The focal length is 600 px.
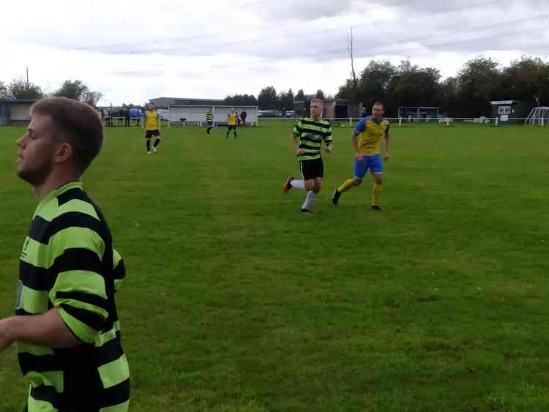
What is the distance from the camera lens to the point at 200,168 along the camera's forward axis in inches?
755

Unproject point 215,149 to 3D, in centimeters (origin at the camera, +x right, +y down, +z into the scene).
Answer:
(-272, -260, 2759)

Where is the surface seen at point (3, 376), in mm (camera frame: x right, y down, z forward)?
(-2009, 1264, 4430)

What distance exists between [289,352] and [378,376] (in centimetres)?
77

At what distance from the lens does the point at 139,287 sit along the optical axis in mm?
6539

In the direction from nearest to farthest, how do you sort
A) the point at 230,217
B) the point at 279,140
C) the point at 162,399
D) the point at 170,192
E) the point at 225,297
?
the point at 162,399
the point at 225,297
the point at 230,217
the point at 170,192
the point at 279,140

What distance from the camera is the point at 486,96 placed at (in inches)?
2963

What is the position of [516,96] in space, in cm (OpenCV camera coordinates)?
(3020, -1361, 7462)

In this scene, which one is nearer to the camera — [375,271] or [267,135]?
[375,271]

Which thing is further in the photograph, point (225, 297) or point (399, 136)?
point (399, 136)

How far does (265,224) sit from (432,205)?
13.0 ft

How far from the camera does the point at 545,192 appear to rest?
14.0 metres

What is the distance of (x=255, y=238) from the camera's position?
918 centimetres

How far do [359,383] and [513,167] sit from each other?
55.6ft

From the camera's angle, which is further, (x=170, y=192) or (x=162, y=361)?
(x=170, y=192)

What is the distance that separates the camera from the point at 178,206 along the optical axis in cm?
1199

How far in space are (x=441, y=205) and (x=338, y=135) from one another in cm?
2996

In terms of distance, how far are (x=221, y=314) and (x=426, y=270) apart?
9.50ft

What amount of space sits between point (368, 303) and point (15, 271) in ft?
13.7

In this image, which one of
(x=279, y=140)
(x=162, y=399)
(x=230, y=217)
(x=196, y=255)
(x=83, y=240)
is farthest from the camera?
(x=279, y=140)

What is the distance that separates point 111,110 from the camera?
6631 centimetres

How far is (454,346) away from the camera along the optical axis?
501cm

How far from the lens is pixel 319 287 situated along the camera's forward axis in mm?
6637
